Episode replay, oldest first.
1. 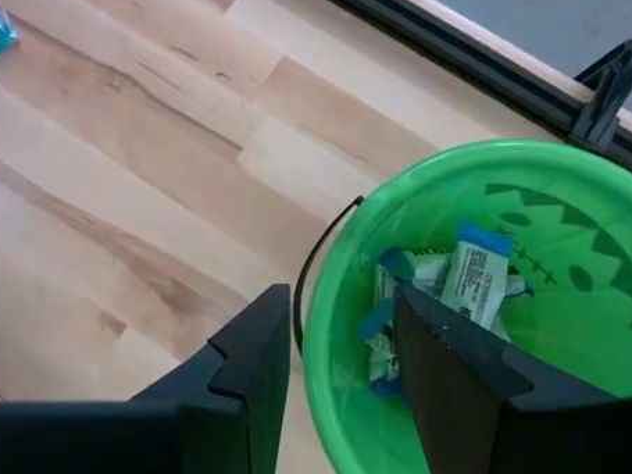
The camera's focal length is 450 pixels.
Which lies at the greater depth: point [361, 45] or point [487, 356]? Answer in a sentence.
Between point [361, 45] and point [487, 356], the object deeper in the scene is point [361, 45].
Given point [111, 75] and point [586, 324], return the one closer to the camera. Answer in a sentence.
Of point [111, 75] and point [586, 324], the camera is closer to point [586, 324].
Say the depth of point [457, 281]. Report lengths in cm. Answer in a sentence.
The estimated depth of point [457, 281] from the camera is 24.8 centimeters.
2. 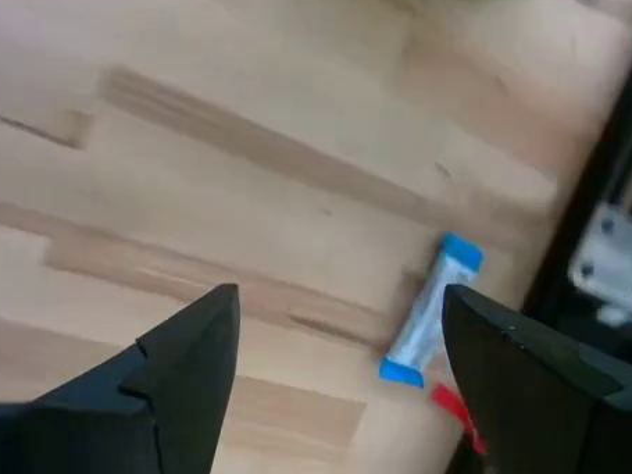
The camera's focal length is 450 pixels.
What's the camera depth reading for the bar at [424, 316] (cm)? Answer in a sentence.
In this image, the depth of the bar at [424, 316] is roughly 26.7 centimeters.
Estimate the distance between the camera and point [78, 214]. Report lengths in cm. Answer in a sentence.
The distance from the camera to point [78, 214] comes out to 21.2 centimeters.
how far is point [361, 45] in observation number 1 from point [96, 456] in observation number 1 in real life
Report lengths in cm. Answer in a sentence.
Between point [96, 456] in observation number 1 and point [361, 45] in observation number 1, the distance is 33.3 centimeters.
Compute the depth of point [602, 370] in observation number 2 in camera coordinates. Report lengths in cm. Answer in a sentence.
Point [602, 370] in observation number 2 lies at roughly 6.6 centimeters from the camera.
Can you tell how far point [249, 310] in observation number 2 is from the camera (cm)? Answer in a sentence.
The camera sees point [249, 310] in observation number 2 at a depth of 24.7 centimeters.
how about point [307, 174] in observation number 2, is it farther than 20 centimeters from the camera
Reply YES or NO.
YES
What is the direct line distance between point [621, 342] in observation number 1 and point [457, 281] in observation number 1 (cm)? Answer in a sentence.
The estimated distance from point [457, 281] in observation number 1 to point [621, 342] in observation number 1 is 8.1 centimeters.
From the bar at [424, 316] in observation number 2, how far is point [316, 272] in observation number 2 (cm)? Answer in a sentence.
Measured point to point, the bar at [424, 316] in observation number 2 and point [316, 272] in observation number 2 are 7.0 centimeters apart.
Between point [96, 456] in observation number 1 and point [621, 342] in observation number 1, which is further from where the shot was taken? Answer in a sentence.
Between point [621, 342] in observation number 1 and point [96, 456] in observation number 1, the more distant from the lens is point [621, 342] in observation number 1.
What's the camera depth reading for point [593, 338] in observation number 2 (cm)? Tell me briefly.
The depth of point [593, 338] in observation number 2 is 25.5 centimeters.
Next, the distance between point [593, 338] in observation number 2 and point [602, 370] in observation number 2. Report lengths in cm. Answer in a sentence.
A straight line from point [593, 338] in observation number 2 to point [602, 370] in observation number 2 would be 22.4 centimeters long.
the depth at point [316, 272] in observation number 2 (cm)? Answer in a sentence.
Point [316, 272] in observation number 2 has a depth from the camera of 25.4 centimeters.
